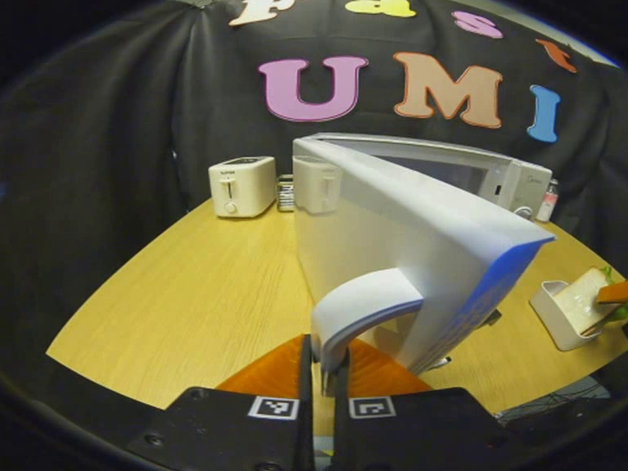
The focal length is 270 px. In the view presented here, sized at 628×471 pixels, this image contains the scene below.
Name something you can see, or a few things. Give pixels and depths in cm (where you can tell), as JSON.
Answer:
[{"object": "microwave", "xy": [499, 178], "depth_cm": 32.3}, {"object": "white dish", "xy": [560, 318]}, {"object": "wooden table", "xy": [196, 297], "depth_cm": 33.3}]

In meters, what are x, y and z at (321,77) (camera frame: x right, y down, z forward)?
(0.014, -0.497, 0.600)

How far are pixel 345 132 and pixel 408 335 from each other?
0.700 metres

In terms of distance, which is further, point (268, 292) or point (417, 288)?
point (268, 292)

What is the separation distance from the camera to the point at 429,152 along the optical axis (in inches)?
13.01

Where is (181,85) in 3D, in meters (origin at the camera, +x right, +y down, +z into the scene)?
(-0.419, -0.531, 0.608)

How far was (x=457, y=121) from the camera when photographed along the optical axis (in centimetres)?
61.0

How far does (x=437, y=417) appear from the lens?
0.183 feet

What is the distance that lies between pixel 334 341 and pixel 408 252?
0.050 metres

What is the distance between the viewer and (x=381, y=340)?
126mm

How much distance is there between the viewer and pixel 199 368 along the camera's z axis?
0.224 m

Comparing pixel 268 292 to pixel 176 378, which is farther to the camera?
pixel 268 292

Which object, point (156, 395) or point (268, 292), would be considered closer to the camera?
point (156, 395)

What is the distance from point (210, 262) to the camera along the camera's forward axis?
0.421m

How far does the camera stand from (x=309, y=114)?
66.8 centimetres

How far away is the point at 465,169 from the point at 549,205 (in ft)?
1.712

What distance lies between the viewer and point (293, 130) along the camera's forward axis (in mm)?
703
